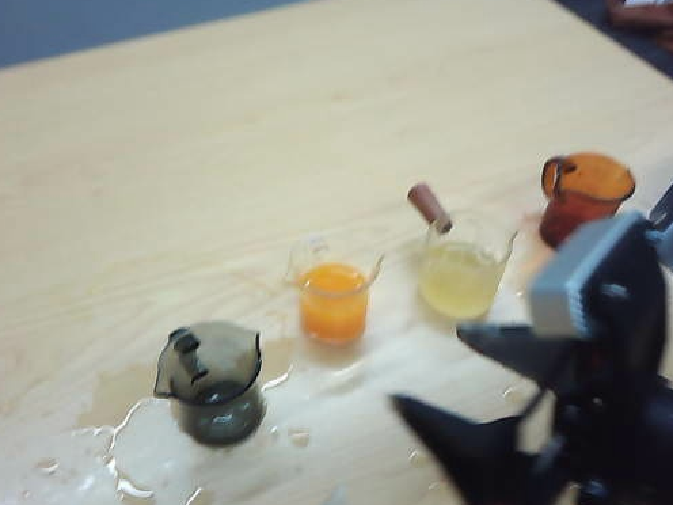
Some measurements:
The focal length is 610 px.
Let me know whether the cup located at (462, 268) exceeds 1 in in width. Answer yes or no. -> yes
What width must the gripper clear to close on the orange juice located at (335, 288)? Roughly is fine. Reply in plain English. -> Around 2 in, I'd say.
